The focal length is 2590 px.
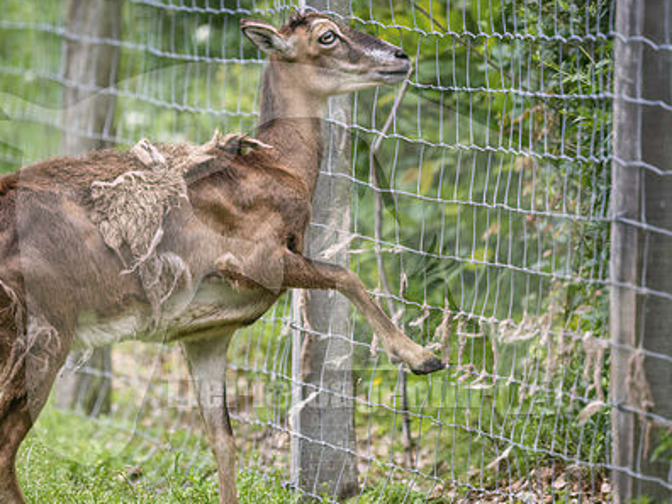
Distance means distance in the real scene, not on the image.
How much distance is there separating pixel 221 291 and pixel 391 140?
1.93 meters

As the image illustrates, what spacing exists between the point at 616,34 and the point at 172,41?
22.1ft

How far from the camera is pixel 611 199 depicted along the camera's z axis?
29.4 ft

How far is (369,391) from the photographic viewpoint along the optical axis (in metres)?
12.2

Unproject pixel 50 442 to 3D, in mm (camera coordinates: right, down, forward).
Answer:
(-1552, 1031, 14044)

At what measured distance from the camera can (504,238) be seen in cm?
1183

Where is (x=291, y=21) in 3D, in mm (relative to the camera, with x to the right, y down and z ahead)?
(-189, -971, 10929)

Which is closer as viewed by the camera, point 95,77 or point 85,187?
point 85,187

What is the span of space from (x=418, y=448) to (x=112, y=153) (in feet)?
8.14

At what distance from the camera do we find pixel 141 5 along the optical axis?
1673cm

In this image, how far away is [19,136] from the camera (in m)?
14.1

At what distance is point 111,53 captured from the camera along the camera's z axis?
16076mm

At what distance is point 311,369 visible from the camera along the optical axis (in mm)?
12204

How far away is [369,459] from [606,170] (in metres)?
2.35

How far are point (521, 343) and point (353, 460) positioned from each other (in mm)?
1458

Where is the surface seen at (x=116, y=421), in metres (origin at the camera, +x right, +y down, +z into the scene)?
(-1.32, 1.02, 15.53)

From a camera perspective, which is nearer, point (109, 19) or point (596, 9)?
point (596, 9)

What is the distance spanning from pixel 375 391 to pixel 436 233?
1574 mm

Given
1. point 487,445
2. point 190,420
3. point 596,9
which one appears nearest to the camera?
point 596,9

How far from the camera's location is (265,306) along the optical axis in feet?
34.7

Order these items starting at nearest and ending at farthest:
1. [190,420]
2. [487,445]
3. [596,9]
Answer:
[596,9] < [487,445] < [190,420]

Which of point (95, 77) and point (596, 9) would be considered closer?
point (596, 9)

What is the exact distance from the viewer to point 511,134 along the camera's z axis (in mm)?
10650
